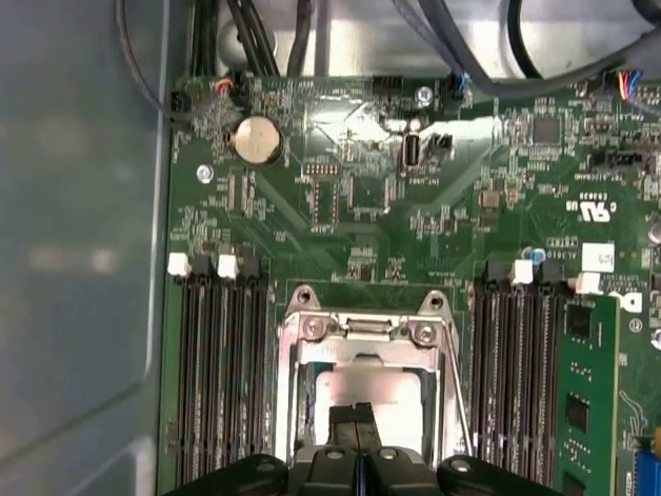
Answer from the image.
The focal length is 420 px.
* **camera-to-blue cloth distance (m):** Not in the image
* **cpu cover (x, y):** column 362, row 331
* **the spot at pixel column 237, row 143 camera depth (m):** 0.179
